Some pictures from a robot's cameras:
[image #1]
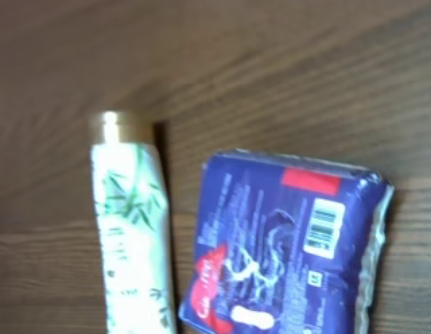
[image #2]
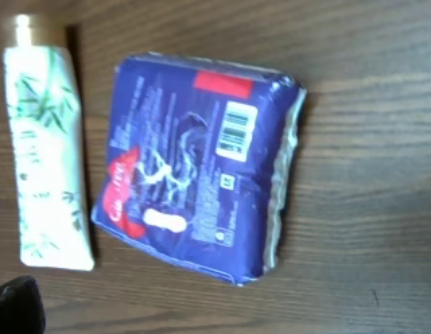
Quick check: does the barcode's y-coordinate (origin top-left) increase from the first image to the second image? no
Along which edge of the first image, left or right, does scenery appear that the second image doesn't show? left
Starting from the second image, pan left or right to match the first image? left
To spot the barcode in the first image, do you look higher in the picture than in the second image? no
